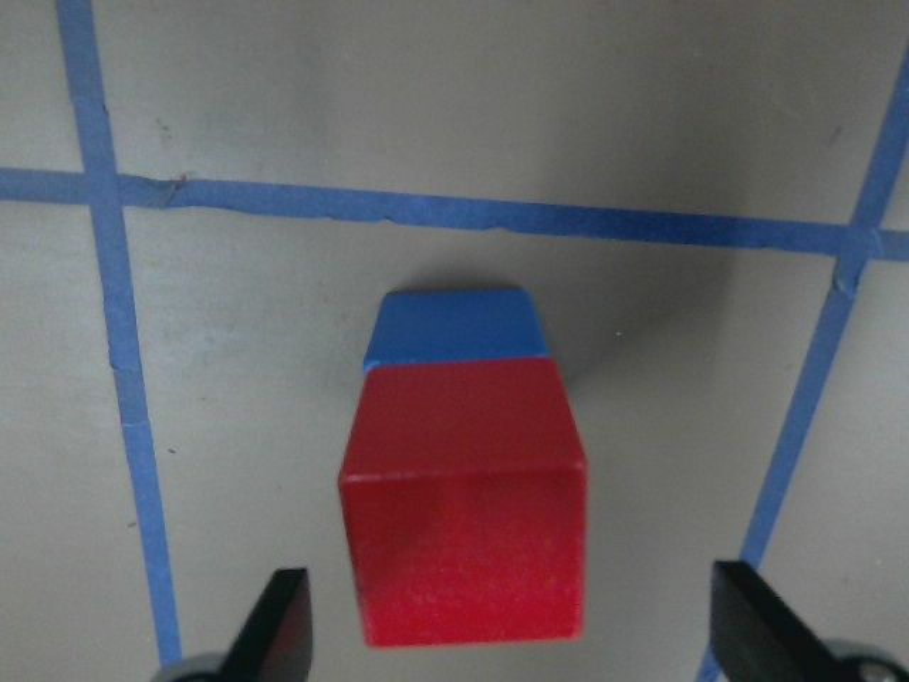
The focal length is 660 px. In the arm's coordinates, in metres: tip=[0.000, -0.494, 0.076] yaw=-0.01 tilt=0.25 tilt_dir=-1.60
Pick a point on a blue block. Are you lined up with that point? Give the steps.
Blue block: at (436, 326)
Where the gripper would land: (506, 578)
Gap right in the picture ~ -0.016 m
Gap up in the picture ~ 0.047 m
Picture right, in the arm's axes = (cos(yaw), sin(yaw)) = (cos(-0.01), sin(-0.01)) = (1.000, -0.010)
Picture up, in the arm's axes = (-sin(yaw), cos(yaw)) = (0.010, 1.000)
Move = gap right * picture right + gap up * picture up = -0.016 * (1.000, -0.010) + 0.047 * (0.010, 1.000) = (-0.016, 0.047) m
Target = tip + move = (0.000, -0.494) + (-0.016, 0.047) = (-0.016, -0.447) m
Distance to move = sqrt((-0.016)**2 + 0.047**2) = 0.050 m
Lined up (within 0.02 m)? 0.050 >= 0.02, so no
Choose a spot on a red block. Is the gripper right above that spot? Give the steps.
Red block: at (462, 479)
Where the gripper would land: (506, 578)
Gap right in the picture ~ -0.009 m
Gap up in the picture ~ 0.041 m
Picture right, in the arm's axes = (cos(yaw), sin(yaw)) = (cos(-0.01), sin(-0.01)) = (1.000, -0.010)
Picture up, in the arm's axes = (-sin(yaw), cos(yaw)) = (0.010, 1.000)
Move = gap right * picture right + gap up * picture up = -0.009 * (1.000, -0.010) + 0.041 * (0.010, 1.000) = (-0.009, 0.041) m
Target = tip + move = (0.000, -0.494) + (-0.009, 0.041) = (-0.009, -0.453) m
Distance to move = sqrt((-0.009)**2 + 0.041**2) = 0.042 m
Lined up (within 0.02 m)? 0.042 >= 0.02, so no
